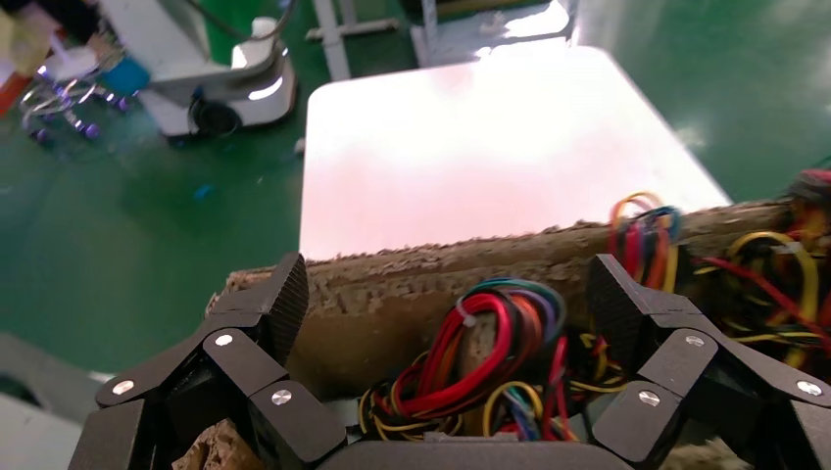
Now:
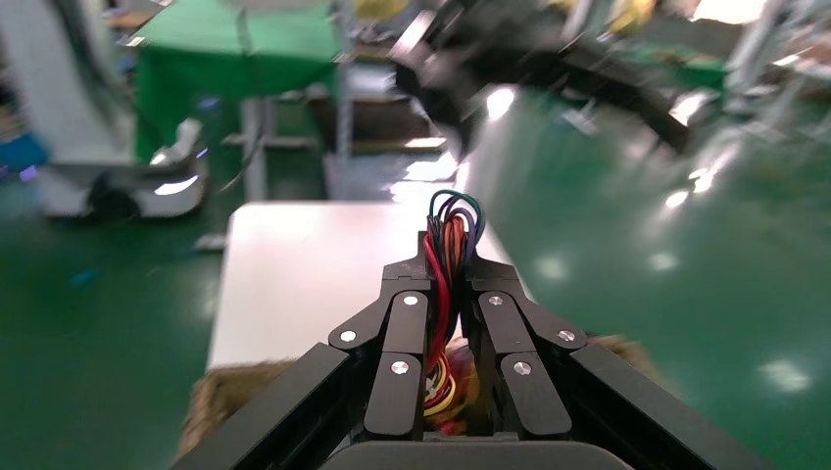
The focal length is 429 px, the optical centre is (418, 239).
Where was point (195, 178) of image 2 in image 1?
[282, 79]
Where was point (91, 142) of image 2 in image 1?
[180, 55]
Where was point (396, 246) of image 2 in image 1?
[503, 108]
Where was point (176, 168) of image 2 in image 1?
[263, 70]
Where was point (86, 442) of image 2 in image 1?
hidden
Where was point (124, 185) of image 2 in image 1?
[221, 96]
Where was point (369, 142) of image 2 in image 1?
[458, 3]
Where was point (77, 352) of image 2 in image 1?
[210, 258]
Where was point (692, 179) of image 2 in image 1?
out of view
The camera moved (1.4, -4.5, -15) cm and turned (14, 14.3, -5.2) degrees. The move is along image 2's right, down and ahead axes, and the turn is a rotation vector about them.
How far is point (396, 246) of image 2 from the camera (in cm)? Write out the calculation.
In image 1: (503, 108)
Lens distortion: small
Without the rotation = (503, 108) rotated by (-14, -14.3, 5.2) degrees = (399, 221)
Shift in y = 221 - 246 = -25 px
Pixels from centre = 221 - 239 = -18 px
Depth = (focal length * move down - pixels from centre * move ahead) / shift = (429 * (-4.5) - (-18) * (-15)) / (-25) = (-1930.5 - 270) / (-25) = -2200.5 / (-25) = 88.0 cm
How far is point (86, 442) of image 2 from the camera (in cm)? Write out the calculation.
In image 1: hidden, so can't triangulate
Depth by eye ≈ 115.2 cm
